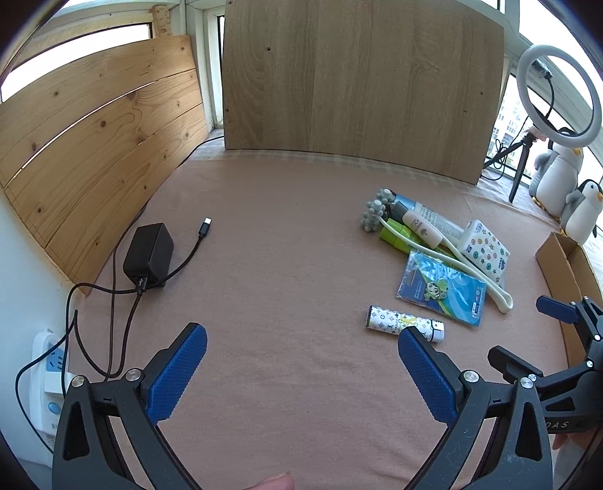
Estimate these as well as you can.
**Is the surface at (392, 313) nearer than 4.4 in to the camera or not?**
nope

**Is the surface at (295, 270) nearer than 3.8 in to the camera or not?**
nope

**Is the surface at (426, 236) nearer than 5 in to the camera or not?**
nope

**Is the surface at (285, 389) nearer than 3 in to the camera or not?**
nope

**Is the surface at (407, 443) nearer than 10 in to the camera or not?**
yep

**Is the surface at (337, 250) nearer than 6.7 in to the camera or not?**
nope

